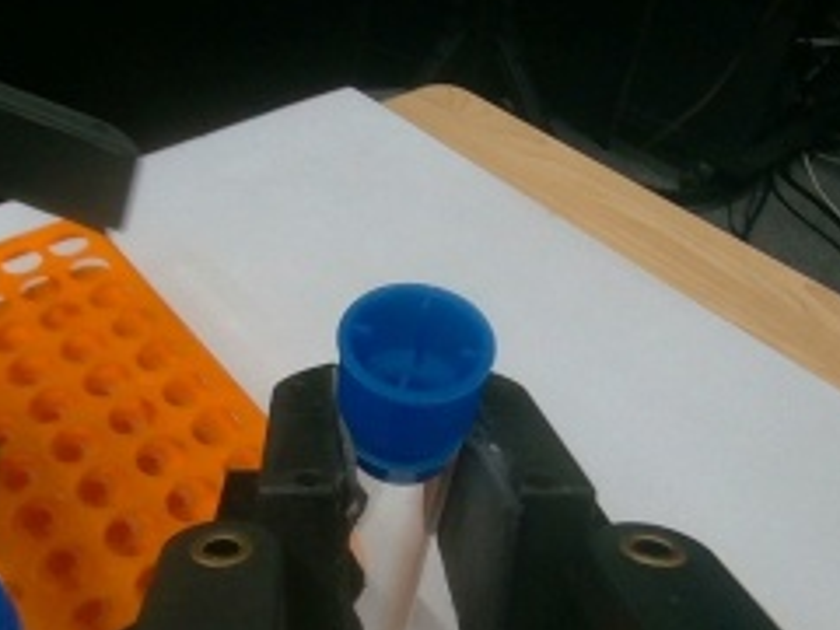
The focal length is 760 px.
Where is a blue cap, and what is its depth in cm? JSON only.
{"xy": [414, 330], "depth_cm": 6.9}
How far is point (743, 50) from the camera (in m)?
1.291
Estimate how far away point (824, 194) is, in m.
1.610
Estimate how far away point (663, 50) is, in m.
1.350
